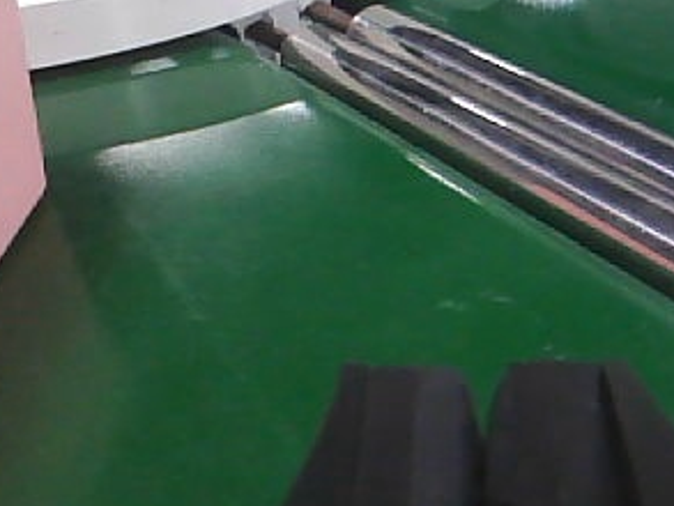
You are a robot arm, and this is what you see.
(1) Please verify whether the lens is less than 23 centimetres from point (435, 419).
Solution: yes
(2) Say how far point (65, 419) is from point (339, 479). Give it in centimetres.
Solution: 26.1 centimetres
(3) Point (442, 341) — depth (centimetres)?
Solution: 35.4 centimetres
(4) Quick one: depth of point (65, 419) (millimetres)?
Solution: 346 millimetres
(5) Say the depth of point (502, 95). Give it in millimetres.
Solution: 489 millimetres
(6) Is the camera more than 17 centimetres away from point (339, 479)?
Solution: no
